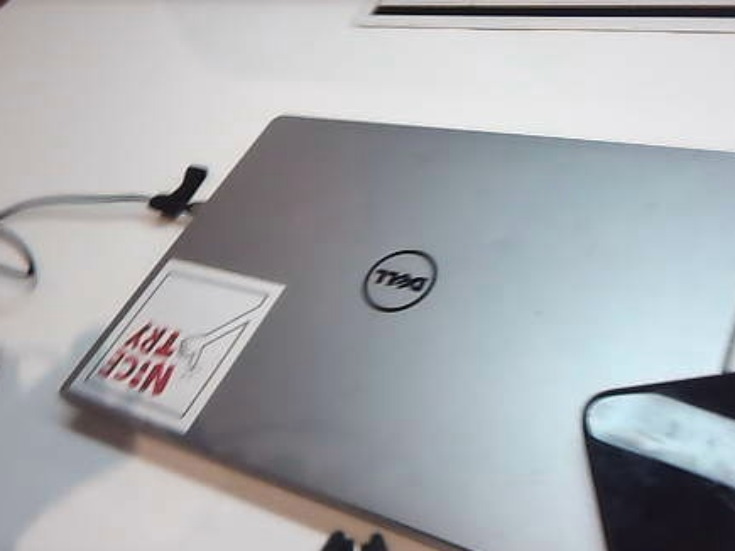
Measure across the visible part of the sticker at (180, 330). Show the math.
Real size ≈ 9.1 cm
Opposite edges: (126, 411), (222, 270)
Size in pixels = sqrt((222 - 126)^2 + (411 - 270)^2) = 171 px
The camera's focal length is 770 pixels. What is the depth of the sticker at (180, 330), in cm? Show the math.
Distance = focal length * real size / size in pixels = 770 * 9.1 / 171 = 41.0 cm
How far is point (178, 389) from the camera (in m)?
0.390
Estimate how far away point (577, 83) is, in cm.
48.9
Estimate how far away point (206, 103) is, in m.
0.605
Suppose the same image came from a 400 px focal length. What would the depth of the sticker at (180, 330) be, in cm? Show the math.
Distance = focal length * real size / size in pixels = 400 * 9.1 / 171 = 21.3 cm
